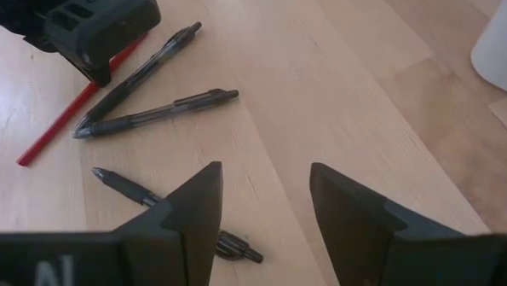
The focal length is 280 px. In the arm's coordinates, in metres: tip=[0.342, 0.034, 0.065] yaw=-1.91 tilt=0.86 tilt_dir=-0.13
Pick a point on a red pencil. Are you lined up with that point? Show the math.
Red pencil: pixel (28, 156)
Spot straight below the gripper: (290, 214)
Error right in the picture: about -0.217 m
Error up in the picture: about 0.055 m
Picture right, in the arm's axes = (cos(yaw), sin(yaw)) = (cos(-1.91), sin(-1.91)) = (-0.333, -0.943)
Picture up, in the arm's axes = (-sin(yaw), cos(yaw)) = (0.943, -0.333)
Move = error right * picture right + error up * picture up = -0.217 * (-0.333, -0.943) + 0.055 * (0.943, -0.333) = (0.124, 0.186) m
New position = tip + move = (0.342, 0.034) + (0.124, 0.186) = (0.466, 0.220) m
Length of the move = sqrt(0.124^2 + 0.186^2) = 0.224 m
Lined up (within 0.02 m)? 0.224 >= 0.02, so no
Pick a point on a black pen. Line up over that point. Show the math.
Black pen: pixel (183, 37)
Spot straight below the gripper: (290, 214)
Error right in the picture: about -0.081 m
Error up in the picture: about 0.156 m
Picture right, in the arm's axes = (cos(yaw), sin(yaw)) = (cos(-1.91), sin(-1.91)) = (-0.333, -0.943)
Picture up, in the arm's axes = (-sin(yaw), cos(yaw)) = (0.943, -0.333)
Move = error right * picture right + error up * picture up = -0.081 * (-0.333, -0.943) + 0.156 * (0.943, -0.333) = (0.174, 0.024) m
New position = tip + move = (0.342, 0.034) + (0.174, 0.024) = (0.516, 0.058) m
Length of the move = sqrt(0.174^2 + 0.024^2) = 0.176 m
Lined up before the move (within 0.02 m)? 0.176 >= 0.02, so no
